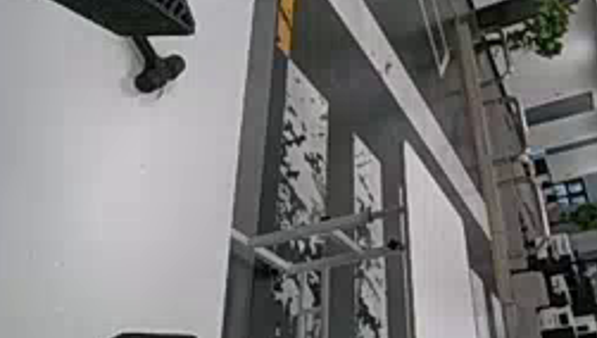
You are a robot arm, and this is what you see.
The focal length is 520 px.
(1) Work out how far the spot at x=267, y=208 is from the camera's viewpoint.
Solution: roughly 2.11 m
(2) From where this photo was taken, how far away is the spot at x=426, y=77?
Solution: roughly 5.32 m
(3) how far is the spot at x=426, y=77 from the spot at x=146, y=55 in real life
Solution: roughly 5.04 m
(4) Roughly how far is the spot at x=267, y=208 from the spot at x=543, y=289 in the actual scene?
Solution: roughly 5.11 m
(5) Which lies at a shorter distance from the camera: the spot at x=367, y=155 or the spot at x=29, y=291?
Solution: the spot at x=29, y=291
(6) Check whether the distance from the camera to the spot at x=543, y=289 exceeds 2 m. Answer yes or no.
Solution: yes
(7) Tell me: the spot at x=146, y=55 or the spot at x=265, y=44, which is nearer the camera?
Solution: the spot at x=146, y=55
